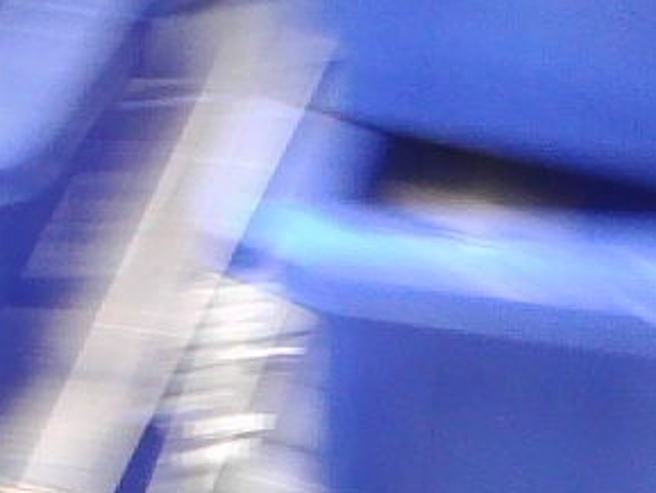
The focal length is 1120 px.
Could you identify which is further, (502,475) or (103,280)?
(103,280)

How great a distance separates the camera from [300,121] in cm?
35.3

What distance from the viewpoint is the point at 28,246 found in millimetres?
408

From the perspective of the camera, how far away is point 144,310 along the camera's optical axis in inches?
19.45

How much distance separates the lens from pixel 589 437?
13.52 inches

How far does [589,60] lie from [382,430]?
127mm

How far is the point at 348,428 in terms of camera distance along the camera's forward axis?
362 mm

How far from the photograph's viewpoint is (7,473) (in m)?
0.420

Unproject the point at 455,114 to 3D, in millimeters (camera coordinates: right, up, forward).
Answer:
(37, 39, 342)

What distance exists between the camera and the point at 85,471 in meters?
0.426

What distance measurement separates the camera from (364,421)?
0.359m

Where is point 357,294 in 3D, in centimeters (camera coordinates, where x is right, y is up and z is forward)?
(0.8, -1.3, 31.1)

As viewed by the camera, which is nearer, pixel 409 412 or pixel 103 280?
pixel 409 412

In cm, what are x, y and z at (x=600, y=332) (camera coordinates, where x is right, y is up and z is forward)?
(7.2, -2.3, 31.0)

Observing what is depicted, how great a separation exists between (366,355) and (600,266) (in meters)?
0.075

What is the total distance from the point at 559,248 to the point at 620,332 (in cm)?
3.1

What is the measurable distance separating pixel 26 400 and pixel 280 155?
0.554 feet

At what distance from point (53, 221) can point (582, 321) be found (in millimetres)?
209

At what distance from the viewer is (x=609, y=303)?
0.976 feet

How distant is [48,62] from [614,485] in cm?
23.0
